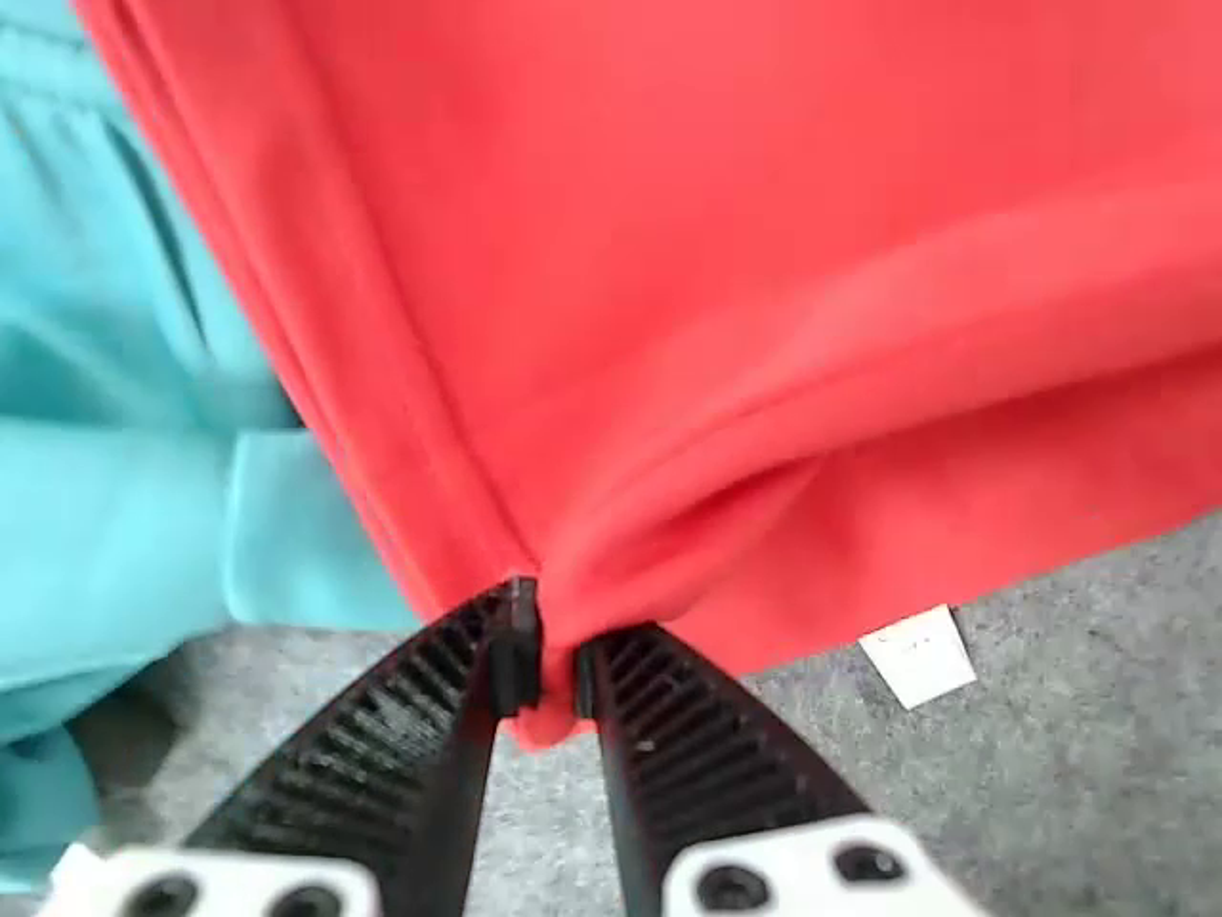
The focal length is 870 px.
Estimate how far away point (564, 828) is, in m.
0.18
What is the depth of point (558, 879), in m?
0.18
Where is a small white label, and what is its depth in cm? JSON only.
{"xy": [917, 656], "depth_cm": 16.3}
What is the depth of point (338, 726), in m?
0.09
